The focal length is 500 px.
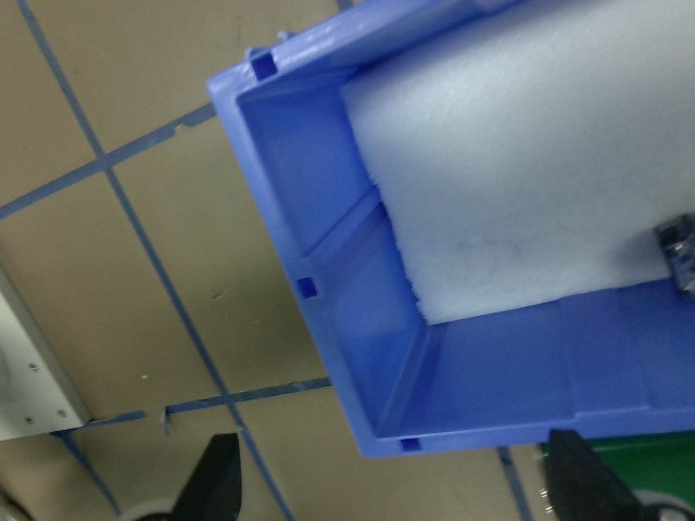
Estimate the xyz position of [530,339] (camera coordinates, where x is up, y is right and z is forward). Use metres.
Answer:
(-0.046, 0.102, 0.288)

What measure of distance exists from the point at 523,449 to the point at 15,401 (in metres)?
0.532

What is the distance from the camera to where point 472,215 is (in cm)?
30.8

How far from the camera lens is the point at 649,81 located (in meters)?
0.254

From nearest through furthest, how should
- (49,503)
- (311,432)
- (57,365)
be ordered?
(311,432), (57,365), (49,503)

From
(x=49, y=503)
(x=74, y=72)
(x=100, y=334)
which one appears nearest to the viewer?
(x=74, y=72)

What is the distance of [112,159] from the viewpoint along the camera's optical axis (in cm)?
41.1

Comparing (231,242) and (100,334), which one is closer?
(231,242)

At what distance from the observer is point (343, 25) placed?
7.32 inches

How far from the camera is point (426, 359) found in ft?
1.019

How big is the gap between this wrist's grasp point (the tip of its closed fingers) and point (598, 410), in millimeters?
112

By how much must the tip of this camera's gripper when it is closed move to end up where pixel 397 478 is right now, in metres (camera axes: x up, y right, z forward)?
(-0.140, 0.029, 0.294)

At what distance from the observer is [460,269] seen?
325mm

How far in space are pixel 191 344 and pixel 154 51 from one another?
25.1 centimetres

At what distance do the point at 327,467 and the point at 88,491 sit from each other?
0.345 metres

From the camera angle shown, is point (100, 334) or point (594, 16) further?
point (100, 334)

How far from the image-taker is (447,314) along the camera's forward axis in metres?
0.341

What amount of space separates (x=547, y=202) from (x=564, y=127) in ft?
0.141

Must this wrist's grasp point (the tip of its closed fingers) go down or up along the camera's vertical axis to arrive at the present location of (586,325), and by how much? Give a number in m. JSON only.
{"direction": "up", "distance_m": 0.022}

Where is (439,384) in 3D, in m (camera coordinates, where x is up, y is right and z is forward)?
(-0.070, 0.049, 0.282)

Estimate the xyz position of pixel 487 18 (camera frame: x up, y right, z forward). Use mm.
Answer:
(127, 71, 265)

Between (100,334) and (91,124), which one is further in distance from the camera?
(100,334)

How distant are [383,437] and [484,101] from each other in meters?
0.190

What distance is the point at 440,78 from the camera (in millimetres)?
283

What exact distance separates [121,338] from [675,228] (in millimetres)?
465

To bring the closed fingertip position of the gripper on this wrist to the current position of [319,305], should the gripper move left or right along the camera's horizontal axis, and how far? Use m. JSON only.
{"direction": "left", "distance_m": 0.027}

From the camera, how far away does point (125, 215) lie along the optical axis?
0.428 meters
